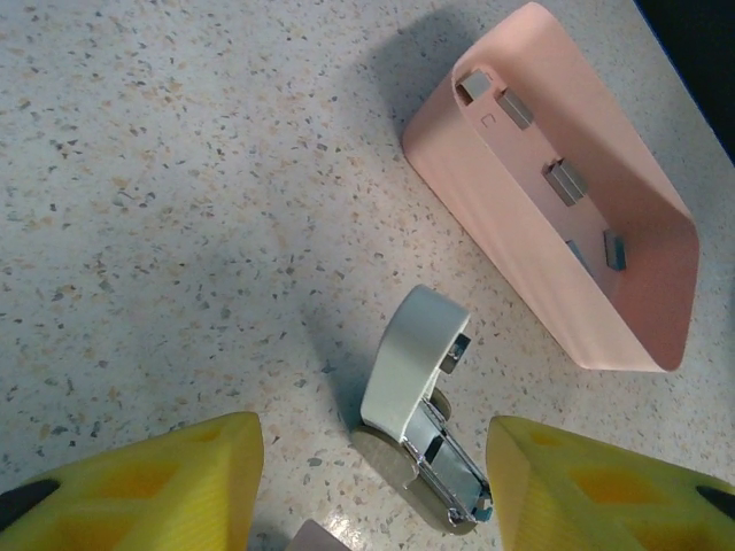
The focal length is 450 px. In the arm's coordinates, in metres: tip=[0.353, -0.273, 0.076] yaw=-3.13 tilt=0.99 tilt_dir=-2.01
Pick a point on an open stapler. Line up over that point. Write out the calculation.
Open stapler: at (414, 367)
Where the gripper would land: (265, 442)
Offset right in the picture ≈ 0.012 m
Offset up in the picture ≈ 0.016 m
Picture right, in the arm's axes = (cos(yaw), sin(yaw)) = (cos(-3.13), sin(-3.13)) = (-1.000, -0.012)
Picture up, in the arm's axes = (-sin(yaw), cos(yaw)) = (0.012, -1.000)
Move = offset right × picture right + offset up × picture up = 0.012 × (-1.000, -0.012) + 0.016 × (0.012, -1.000) = (-0.012, -0.016) m
New position = tip + move = (0.353, -0.273) + (-0.012, -0.016) = (0.341, -0.289) m
Distance to move = √((-0.012)² + (-0.016)²) = 0.02000 m
Already lined up (within 0.02 m)? 0.02000 ≥ 0.02, so no
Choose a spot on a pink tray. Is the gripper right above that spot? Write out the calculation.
Pink tray: at (494, 218)
Where the gripper would land: (265, 442)
Offset right in the picture ≈ 0.089 m
Offset up in the picture ≈ 0.097 m
Picture right, in the arm's axes = (cos(yaw), sin(yaw)) = (cos(-3.13), sin(-3.13)) = (-1.000, -0.012)
Picture up, in the arm's axes = (-sin(yaw), cos(yaw)) = (0.012, -1.000)
Move = offset right × picture right + offset up × picture up = 0.089 × (-1.000, -0.012) + 0.097 × (0.012, -1.000) = (-0.088, -0.098) m
New position = tip + move = (0.353, -0.273) + (-0.088, -0.098) = (0.265, -0.371) m
Distance to move = √((-0.088)² + (-0.098)²) = 0.132 m
Lined up (within 0.02 m)? 0.132 ≥ 0.02, so no
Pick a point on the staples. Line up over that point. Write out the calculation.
Staples: at (565, 181)
Where the gripper would land: (265, 442)
Offset right in the picture ≈ 0.176 m
Offset up in the picture ≈ 0.156 m
Picture right, in the arm's axes = (cos(yaw), sin(yaw)) = (cos(-3.13), sin(-3.13)) = (-1.000, -0.012)
Picture up, in the arm's axes = (-sin(yaw), cos(yaw)) = (0.012, -1.000)
Move = offset right × picture right + offset up × picture up = 0.176 × (-1.000, -0.012) + 0.156 × (0.012, -1.000) = (-0.174, -0.158) m
New position = tip + move = (0.353, -0.273) + (-0.174, -0.158) = (0.179, -0.431) m
Distance to move = √((-0.174)² + (-0.158)²) = 0.235 m
Already lined up (within 0.02 m)? 0.235 ≥ 0.02, so no
